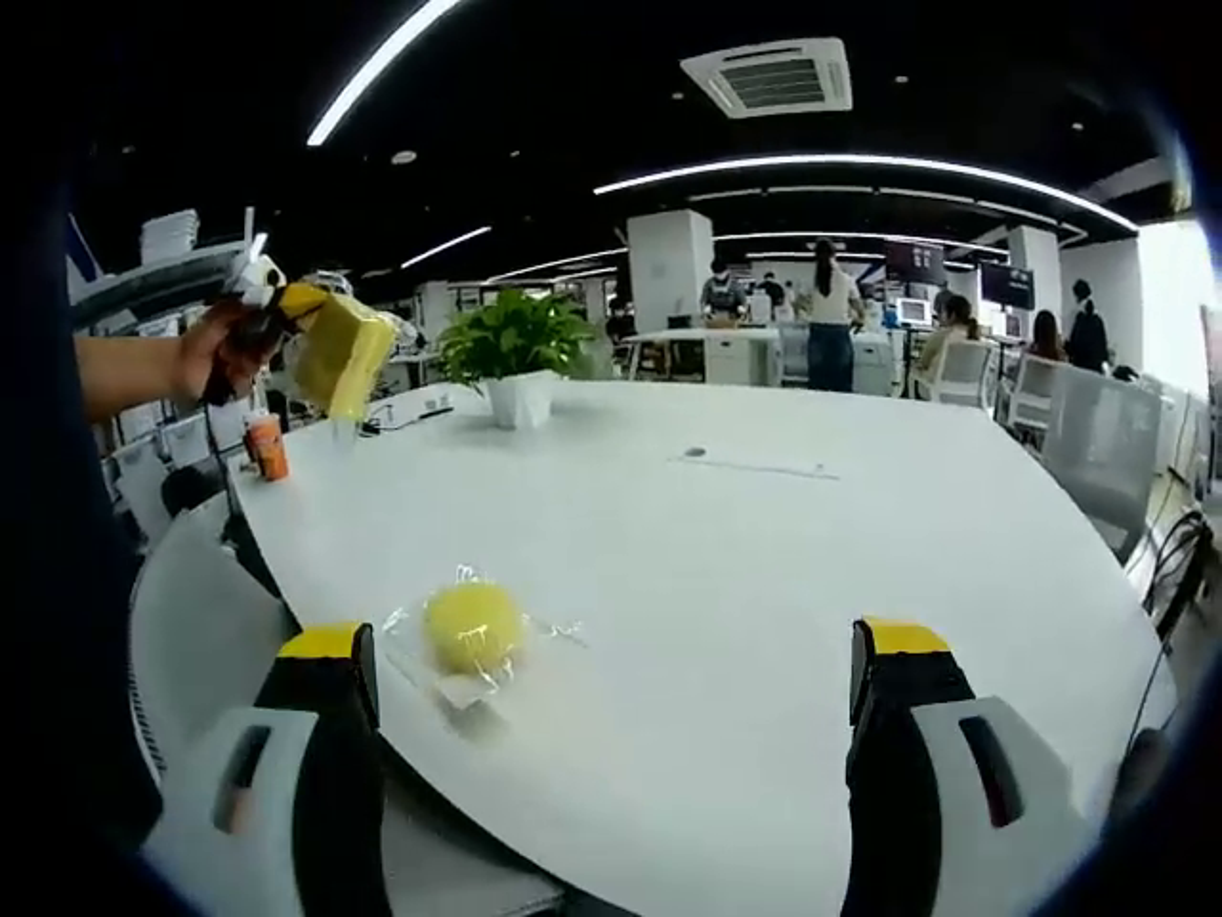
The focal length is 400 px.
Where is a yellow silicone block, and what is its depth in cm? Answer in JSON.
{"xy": [350, 339], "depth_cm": 23.7}
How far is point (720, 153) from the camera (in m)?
3.058
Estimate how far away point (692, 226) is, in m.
4.807
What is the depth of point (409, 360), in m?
5.220
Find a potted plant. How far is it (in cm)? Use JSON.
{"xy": [520, 339], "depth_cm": 82.8}
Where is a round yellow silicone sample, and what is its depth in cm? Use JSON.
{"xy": [472, 621], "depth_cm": 26.5}
